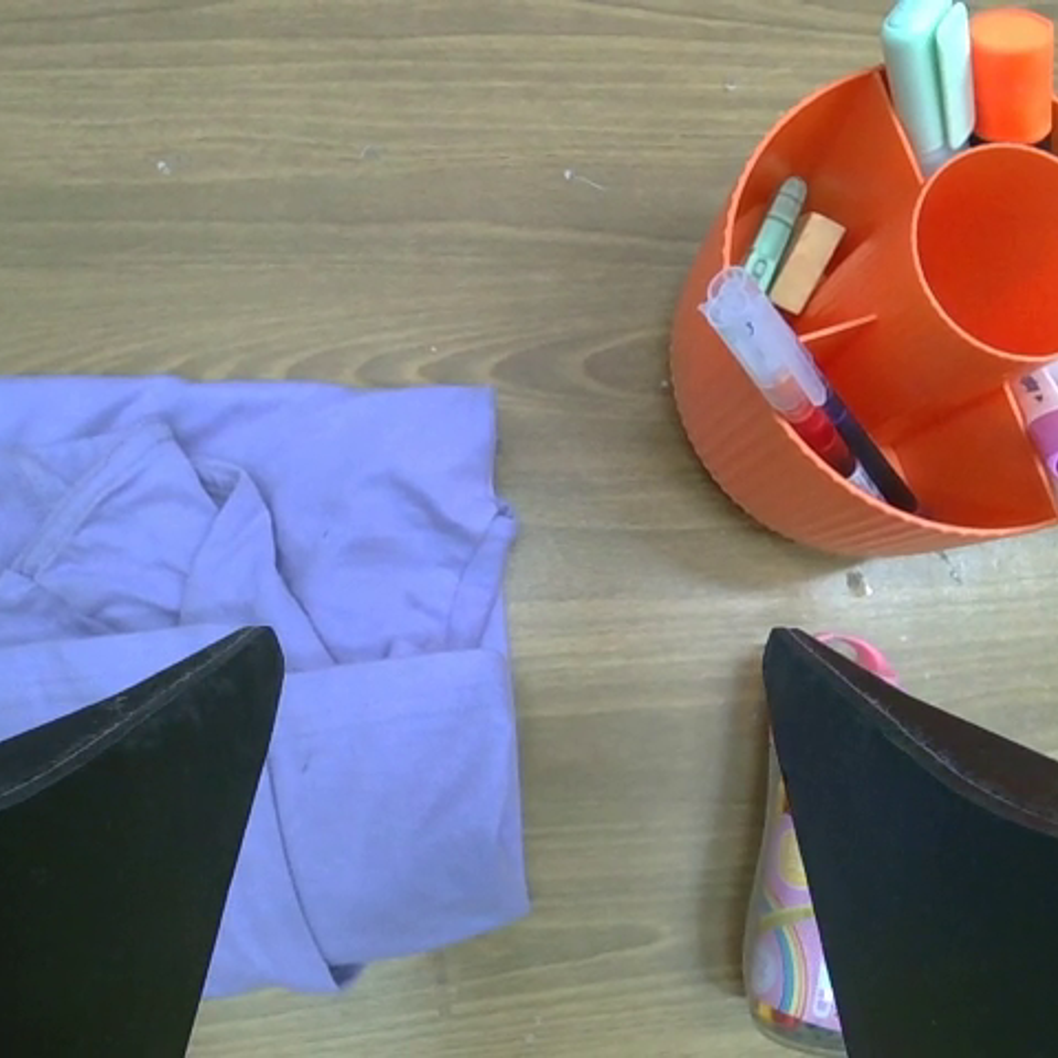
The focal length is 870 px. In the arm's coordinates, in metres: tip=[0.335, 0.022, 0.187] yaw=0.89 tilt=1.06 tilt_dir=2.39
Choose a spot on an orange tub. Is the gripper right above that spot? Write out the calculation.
Orange tub: at (915, 329)
Going straight down, the gripper lands at: (488, 672)
Offset right in the image: about 0.113 m
Offset up in the image: about 0.091 m
Image right, in the arm's axes = (cos(yaw), sin(yaw)) = (cos(0.89), sin(0.89)) = (0.629, 0.777)
Image up, in the arm's axes = (-sin(yaw), cos(yaw)) = (-0.777, 0.629)
Move = offset right * image right + offset up * image up = 0.113 * (0.629, 0.777) + 0.091 * (-0.777, 0.629) = (0.000, 0.145) m
Target = tip + move = (0.335, 0.022) + (0.000, 0.145) = (0.335, 0.167) m
Length of the move = sqrt(0.000^2 + 0.145^2) = 0.145 m
Lined up (within 0.02 m)? 0.145 >= 0.02, so no
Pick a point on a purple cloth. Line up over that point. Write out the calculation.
Purple cloth: at (98, 527)
Going straight down, the gripper lands at: (488, 672)
Offset right in the image: about -0.128 m
Offset up in the image: about 0.047 m
Image right, in the arm's axes = (cos(yaw), sin(yaw)) = (cos(0.89), sin(0.89)) = (0.629, 0.777)
Image up, in the arm's axes = (-sin(yaw), cos(yaw)) = (-0.777, 0.629)
Move = offset right * image right + offset up * image up = -0.128 * (0.629, 0.777) + 0.047 * (-0.777, 0.629) = (-0.117, -0.070) m
Target = tip + move = (0.335, 0.022) + (-0.117, -0.070) = (0.218, -0.048) m
Length of the move = sqrt((-0.117)^2 + (-0.070)^2) = 0.136 m
Already lined up (within 0.02 m)? 0.136 >= 0.02, so no
